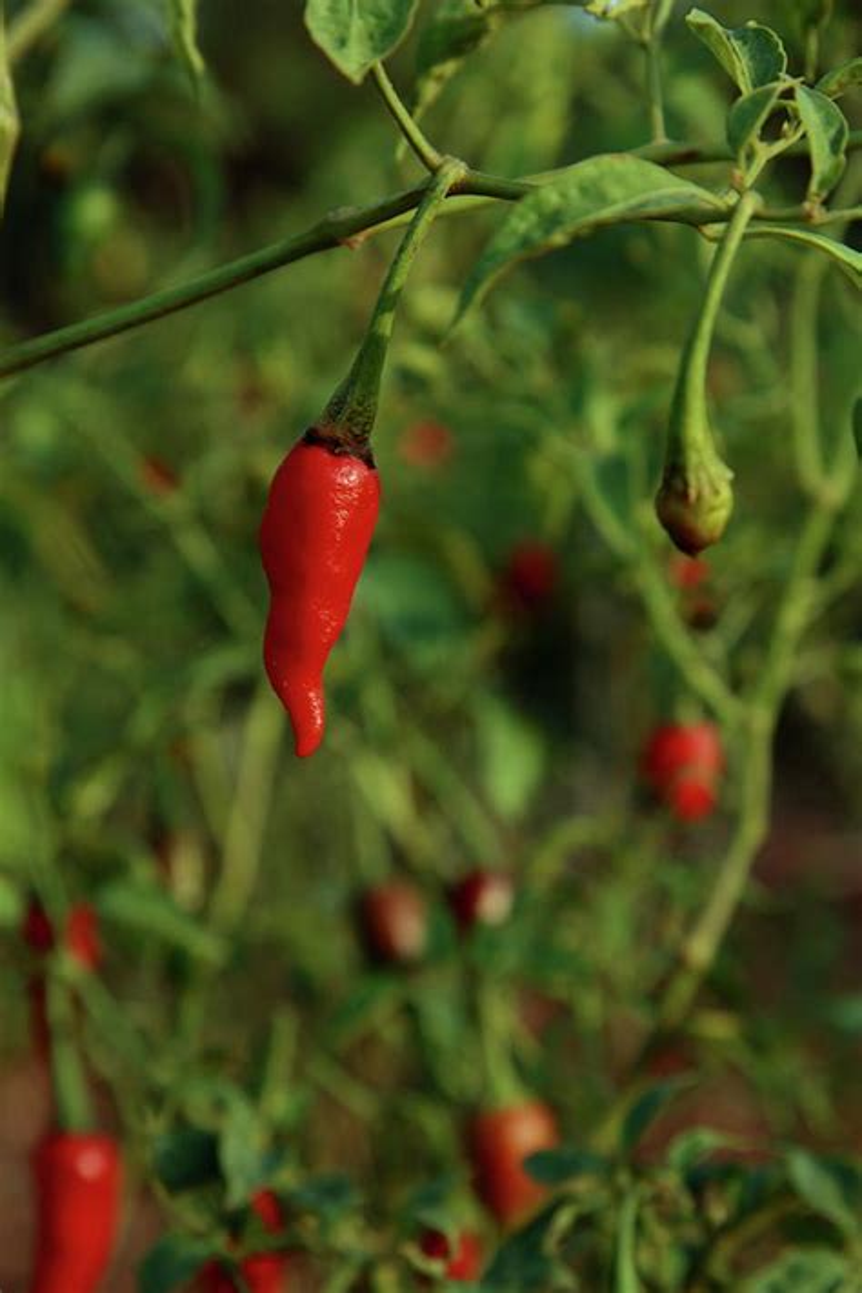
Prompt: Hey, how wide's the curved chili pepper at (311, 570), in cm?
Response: 1.0

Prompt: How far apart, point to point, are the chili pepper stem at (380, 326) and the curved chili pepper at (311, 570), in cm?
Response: 2.8

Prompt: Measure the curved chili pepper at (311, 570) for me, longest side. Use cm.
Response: 3.2

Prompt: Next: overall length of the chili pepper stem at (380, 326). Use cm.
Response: 3.0

